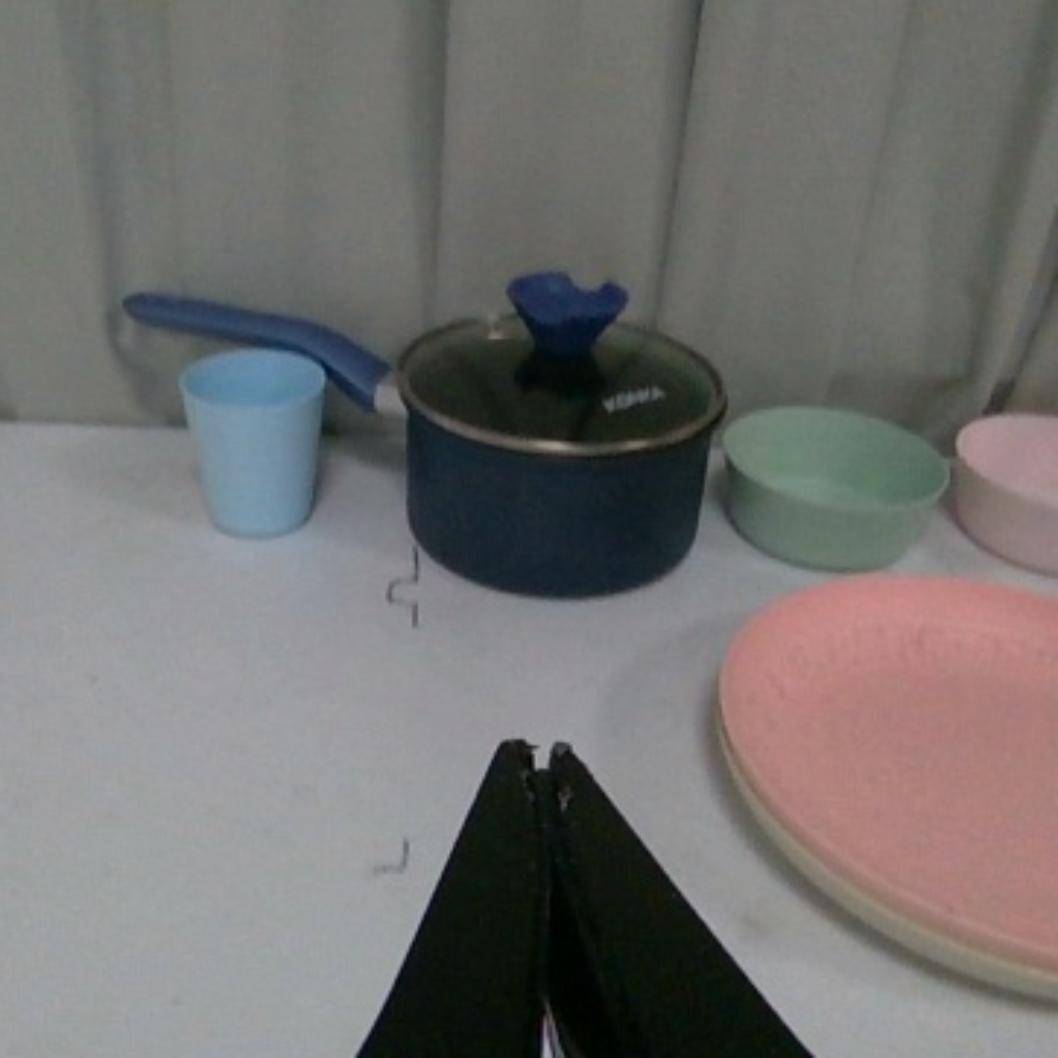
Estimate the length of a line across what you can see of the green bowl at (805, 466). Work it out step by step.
True span ≈ 11.8 cm
Edge pixels: (726, 488), (945, 488)
Span in the image = 945 − 726 = 219 px
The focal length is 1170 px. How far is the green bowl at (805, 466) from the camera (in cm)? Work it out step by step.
Depth = focal length × true span ÷ span in the image = 1170 × 11.8 ÷ 219 = 63.0 cm
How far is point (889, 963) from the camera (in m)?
0.40
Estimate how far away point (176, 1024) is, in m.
0.38
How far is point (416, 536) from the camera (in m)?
0.64
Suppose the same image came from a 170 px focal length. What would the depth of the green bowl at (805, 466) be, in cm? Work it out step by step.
Depth = focal length × true span ÷ span in the image = 170 × 11.8 ÷ 219 = 9.2 cm
